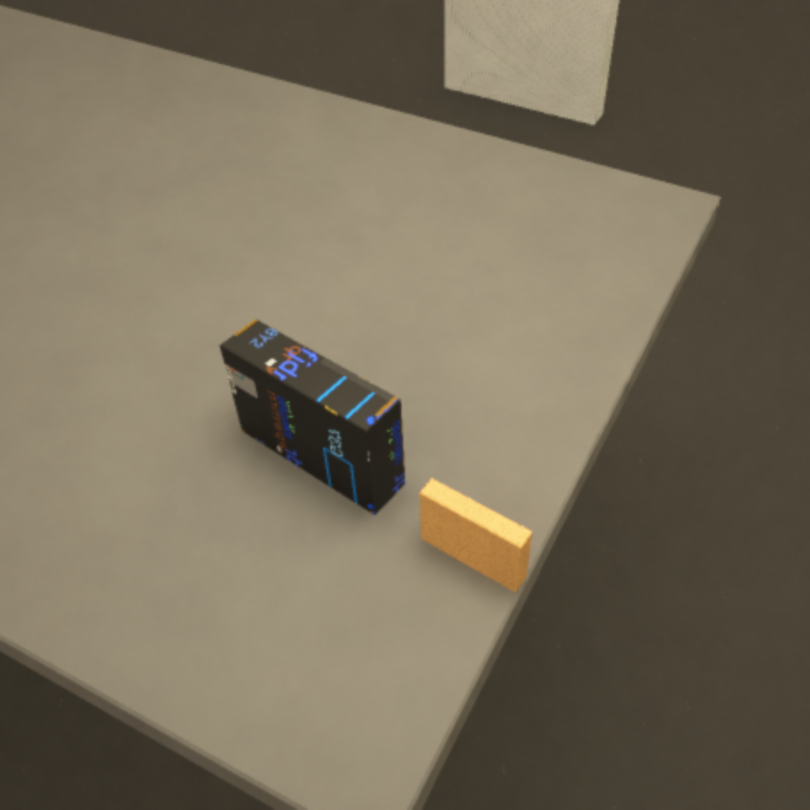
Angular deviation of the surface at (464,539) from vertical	0 deg
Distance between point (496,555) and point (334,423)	12.5cm
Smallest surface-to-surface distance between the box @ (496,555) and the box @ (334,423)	3.5cm
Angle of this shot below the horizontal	47 deg
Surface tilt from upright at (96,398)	90 deg
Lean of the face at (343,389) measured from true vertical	90 deg
